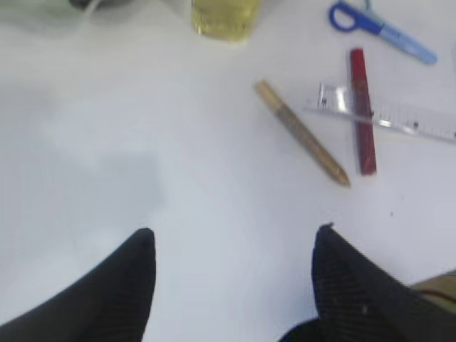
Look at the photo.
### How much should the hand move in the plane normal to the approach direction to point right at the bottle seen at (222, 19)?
0.9 centimeters left; 7.7 centimeters up.

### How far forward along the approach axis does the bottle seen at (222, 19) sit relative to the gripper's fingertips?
23.4 centimeters forward.

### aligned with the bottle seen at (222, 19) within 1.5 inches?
no

